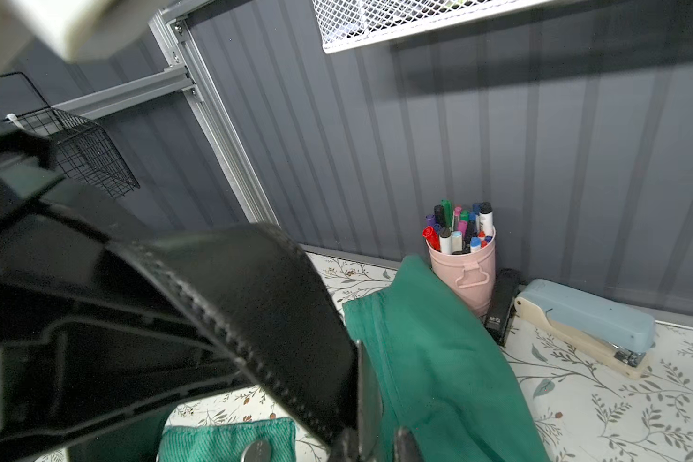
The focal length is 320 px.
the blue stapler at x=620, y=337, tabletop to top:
65 mm.
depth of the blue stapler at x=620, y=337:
340 mm.
